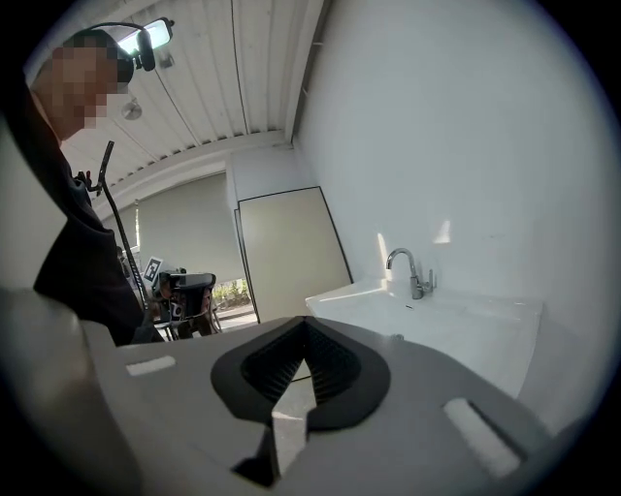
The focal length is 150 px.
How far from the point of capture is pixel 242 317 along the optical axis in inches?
75.28

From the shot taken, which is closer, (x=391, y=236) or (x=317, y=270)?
(x=391, y=236)

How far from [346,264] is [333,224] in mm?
436

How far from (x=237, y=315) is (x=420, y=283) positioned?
227.2 cm

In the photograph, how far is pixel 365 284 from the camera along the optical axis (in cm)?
102.2

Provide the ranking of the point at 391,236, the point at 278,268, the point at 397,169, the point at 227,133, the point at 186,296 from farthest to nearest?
the point at 227,133, the point at 278,268, the point at 391,236, the point at 397,169, the point at 186,296

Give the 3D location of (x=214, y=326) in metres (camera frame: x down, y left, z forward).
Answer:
(0.853, 0.927, 1.246)

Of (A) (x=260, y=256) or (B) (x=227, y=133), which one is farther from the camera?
(B) (x=227, y=133)

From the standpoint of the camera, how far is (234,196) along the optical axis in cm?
179.9

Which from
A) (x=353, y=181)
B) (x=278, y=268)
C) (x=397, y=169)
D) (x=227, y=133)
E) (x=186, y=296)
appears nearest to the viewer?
(x=186, y=296)

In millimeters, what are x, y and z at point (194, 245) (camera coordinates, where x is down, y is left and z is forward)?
(23, 1610, 1837)

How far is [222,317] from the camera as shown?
192.0cm

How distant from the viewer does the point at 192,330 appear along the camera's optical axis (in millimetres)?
1031

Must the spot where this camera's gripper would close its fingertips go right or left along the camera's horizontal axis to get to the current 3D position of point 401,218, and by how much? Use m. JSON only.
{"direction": "right", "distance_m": 0.508}

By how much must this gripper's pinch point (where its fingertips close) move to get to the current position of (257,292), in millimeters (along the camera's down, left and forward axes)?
(376, 419, 1130)

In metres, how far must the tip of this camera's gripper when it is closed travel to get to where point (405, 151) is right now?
0.803

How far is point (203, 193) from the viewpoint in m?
1.903

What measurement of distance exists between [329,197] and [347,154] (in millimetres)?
523

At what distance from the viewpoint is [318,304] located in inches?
35.13

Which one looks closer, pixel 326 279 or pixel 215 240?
pixel 326 279

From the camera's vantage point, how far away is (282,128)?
1.866m

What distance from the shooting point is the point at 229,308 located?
1966 mm

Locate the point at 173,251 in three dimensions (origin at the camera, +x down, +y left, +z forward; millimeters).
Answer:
(111, 1984, 1760)

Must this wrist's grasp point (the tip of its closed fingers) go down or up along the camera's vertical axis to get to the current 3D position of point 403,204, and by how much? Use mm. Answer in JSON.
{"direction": "up", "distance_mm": 252}

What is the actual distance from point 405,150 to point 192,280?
0.910 m

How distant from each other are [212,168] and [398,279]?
2610mm

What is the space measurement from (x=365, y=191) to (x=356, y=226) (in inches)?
11.76
